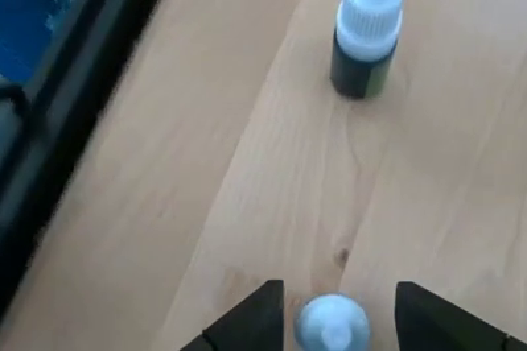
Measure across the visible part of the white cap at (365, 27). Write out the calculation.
Actual size ≈ 1.7 cm
Endpoints: (337, 27), (399, 27)
Size in pixels = 399 - 337 = 62 px
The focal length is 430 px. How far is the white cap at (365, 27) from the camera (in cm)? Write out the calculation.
Distance from the camera = focal length · actual size / size in pixels = 430 · 1.7 / 62 = 11.8 cm
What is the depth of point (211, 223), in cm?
13.9
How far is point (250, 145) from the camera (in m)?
0.14
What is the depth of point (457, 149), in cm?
14.2
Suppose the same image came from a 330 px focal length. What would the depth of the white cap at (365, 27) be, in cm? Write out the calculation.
Distance from the camera = focal length · actual size / size in pixels = 330 · 1.7 / 62 = 9.0 cm
